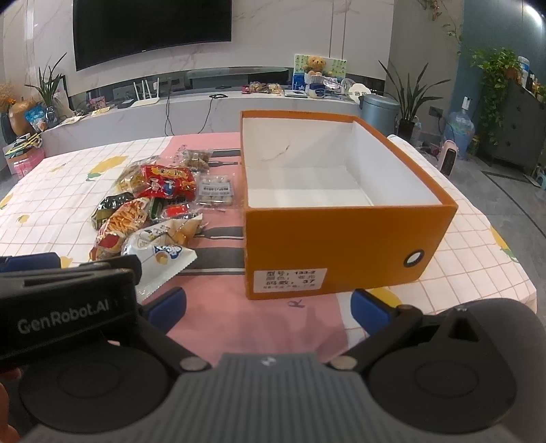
How far are the spot at pixel <455, 80> and the white bag at <157, 256> from each other in inches?
=> 102.9 inches.
Is the white bag at <157, 256> nearer than 4.1 inches to the camera or not? (yes/no)
=> No.
What distance is there between the empty orange box at <341, 245> and the spot at pixel <346, 110> in inches?
=> 63.7 inches.
Where along the depth axis is the spot at pixel <436, 175>, counting from the camera in inches?
=> 20.9 inches.
For this image, determine the depth of the spot at pixel <306, 230>. In inches, please.
=> 8.0 inches.
quick q: the spot at pixel <346, 110> under 92 inches from the cam? (yes/no)
=> Yes.
